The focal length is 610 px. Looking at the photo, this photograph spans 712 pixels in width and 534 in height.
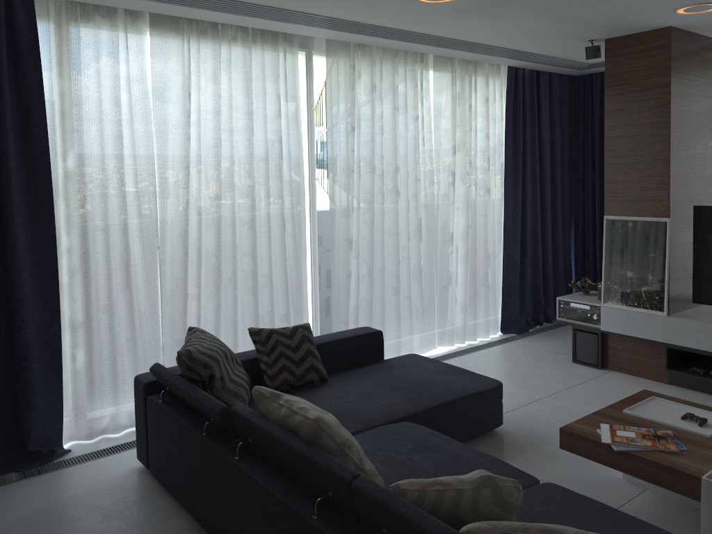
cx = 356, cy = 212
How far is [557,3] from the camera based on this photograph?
366 cm

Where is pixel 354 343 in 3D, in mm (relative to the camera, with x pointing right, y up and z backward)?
(-11, -864, -4029)

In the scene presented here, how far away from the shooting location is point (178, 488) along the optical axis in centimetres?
287

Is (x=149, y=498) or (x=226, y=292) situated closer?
(x=149, y=498)

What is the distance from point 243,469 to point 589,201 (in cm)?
510

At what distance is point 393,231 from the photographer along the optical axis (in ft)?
16.4

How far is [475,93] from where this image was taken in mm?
5548

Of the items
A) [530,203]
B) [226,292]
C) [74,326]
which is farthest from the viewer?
[530,203]

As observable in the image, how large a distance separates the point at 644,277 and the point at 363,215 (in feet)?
7.00

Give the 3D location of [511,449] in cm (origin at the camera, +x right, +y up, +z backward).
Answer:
(87, -133, -344)

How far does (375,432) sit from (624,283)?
260 cm

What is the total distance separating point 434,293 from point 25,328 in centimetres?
317

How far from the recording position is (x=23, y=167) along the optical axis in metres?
3.35

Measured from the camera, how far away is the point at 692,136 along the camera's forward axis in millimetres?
4541

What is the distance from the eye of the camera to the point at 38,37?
335 centimetres

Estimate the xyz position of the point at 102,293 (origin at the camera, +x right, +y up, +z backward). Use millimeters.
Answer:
(-1521, -485, -3685)

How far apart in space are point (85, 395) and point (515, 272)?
155 inches

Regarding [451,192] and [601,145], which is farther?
[601,145]

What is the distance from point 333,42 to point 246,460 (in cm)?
314

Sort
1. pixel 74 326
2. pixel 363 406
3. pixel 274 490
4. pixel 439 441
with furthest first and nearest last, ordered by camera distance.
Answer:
pixel 74 326 > pixel 363 406 > pixel 439 441 > pixel 274 490

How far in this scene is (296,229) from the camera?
4489 millimetres

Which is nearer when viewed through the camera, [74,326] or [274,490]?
[274,490]

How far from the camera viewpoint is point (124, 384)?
3.79 metres
